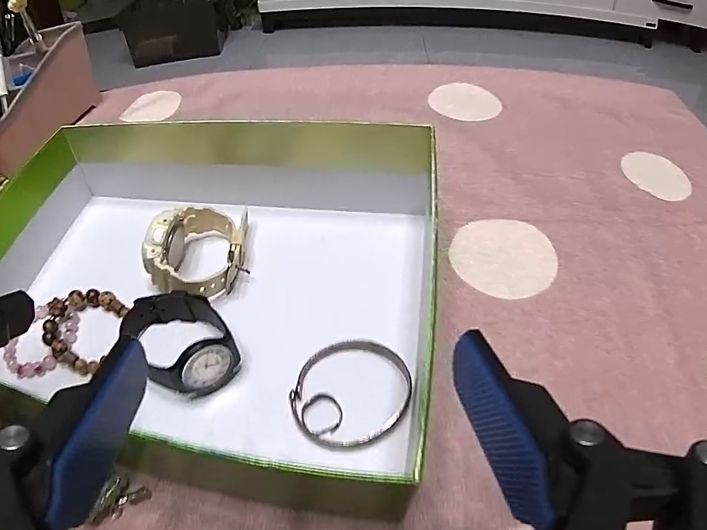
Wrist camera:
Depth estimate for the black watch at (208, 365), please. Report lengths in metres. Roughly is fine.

0.23 metres

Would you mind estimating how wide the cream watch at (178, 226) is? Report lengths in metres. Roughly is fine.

0.06 metres

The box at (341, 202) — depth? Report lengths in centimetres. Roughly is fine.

33 centimetres

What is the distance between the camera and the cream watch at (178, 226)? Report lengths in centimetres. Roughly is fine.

30 centimetres

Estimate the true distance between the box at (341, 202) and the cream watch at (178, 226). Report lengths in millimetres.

111 millimetres

